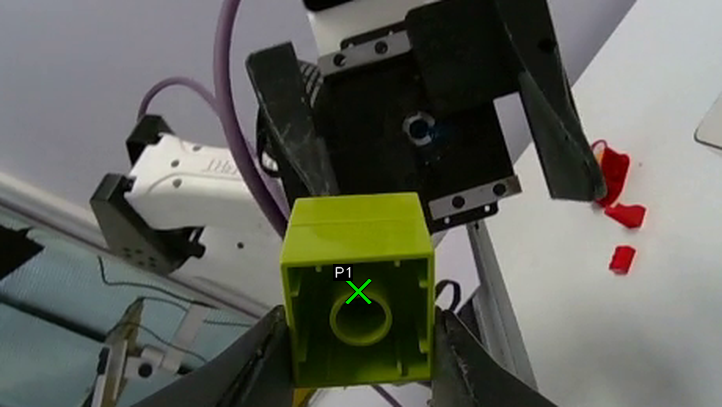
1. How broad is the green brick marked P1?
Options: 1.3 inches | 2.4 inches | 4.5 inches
1.3 inches
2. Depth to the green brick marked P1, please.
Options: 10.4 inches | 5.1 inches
5.1 inches
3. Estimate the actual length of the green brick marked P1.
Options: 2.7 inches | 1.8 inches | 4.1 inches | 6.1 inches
1.8 inches
